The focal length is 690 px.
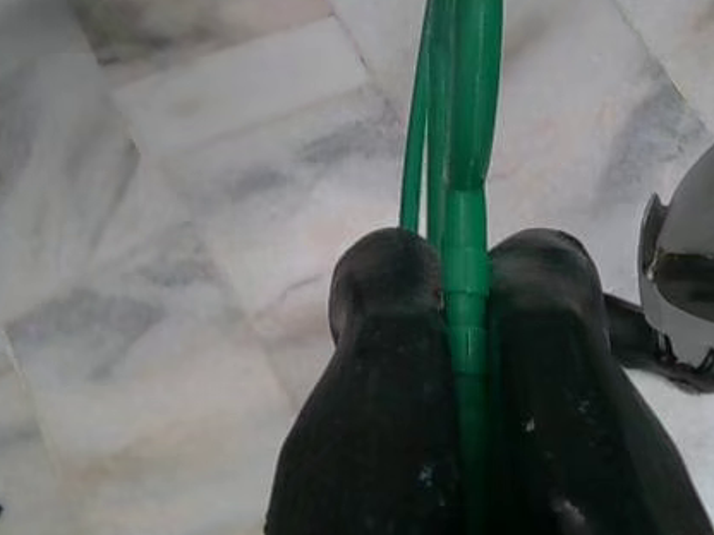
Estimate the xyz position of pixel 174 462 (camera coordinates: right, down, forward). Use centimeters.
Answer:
(-20.1, 21.6, 77.9)

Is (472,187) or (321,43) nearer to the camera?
(472,187)

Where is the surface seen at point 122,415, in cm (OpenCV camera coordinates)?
(-26.4, 16.8, 79.8)

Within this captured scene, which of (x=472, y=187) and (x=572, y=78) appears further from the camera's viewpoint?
(x=572, y=78)

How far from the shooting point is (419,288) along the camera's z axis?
0.079 m

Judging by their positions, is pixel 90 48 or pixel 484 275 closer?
pixel 484 275

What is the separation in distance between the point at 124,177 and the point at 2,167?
164 mm

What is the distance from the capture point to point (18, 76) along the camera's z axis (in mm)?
913

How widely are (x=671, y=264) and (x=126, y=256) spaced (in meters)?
0.640

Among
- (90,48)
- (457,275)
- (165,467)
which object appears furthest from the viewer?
(90,48)

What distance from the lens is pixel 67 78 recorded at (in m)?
0.902

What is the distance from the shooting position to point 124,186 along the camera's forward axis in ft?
2.822

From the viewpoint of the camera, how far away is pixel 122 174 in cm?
86.4

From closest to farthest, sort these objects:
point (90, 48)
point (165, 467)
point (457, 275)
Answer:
point (457, 275)
point (165, 467)
point (90, 48)

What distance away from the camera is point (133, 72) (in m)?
0.891

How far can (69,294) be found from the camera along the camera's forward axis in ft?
2.754

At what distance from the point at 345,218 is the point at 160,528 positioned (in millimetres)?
399

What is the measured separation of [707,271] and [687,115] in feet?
1.596

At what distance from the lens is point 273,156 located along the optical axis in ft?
2.769

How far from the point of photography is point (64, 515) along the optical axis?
30.77 inches

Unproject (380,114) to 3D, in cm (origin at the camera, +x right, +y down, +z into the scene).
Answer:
(2.9, -18.8, 83.9)

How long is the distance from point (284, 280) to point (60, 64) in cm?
42.2
